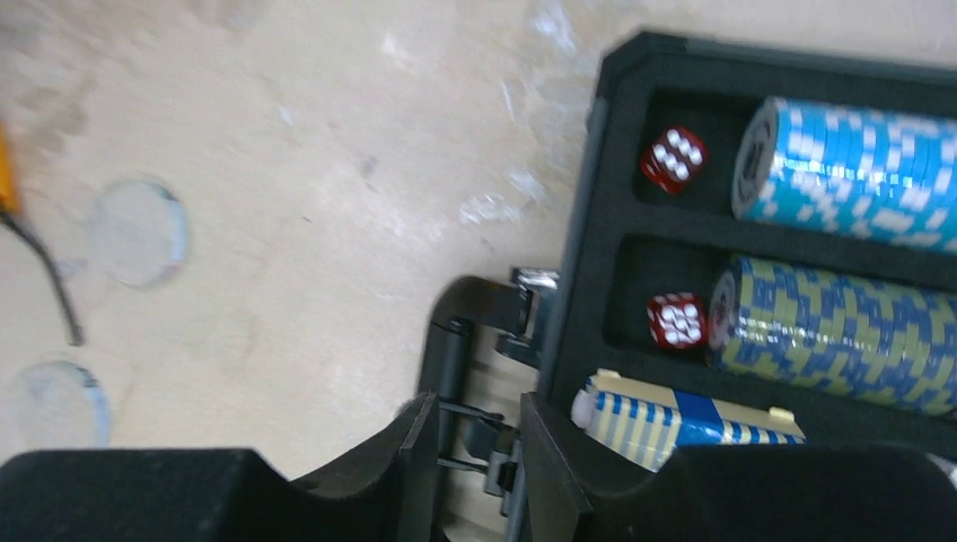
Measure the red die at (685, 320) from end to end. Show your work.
True span ≈ 1.9 cm
Edge pixels: (650, 323), (705, 319)
Apparent span = √((705 − 650)² + (323 − 319)²) = 55 px
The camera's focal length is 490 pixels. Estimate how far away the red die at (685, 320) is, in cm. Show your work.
Distance = focal length × true span / apparent span = 490 × 1.9 / 55 = 16.9 cm
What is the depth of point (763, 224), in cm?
16.2
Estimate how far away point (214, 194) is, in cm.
25.8
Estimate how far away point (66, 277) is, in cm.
27.8
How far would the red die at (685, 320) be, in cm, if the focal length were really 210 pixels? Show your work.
Distance = focal length × true span / apparent span = 210 × 1.9 / 55 = 7.3 cm
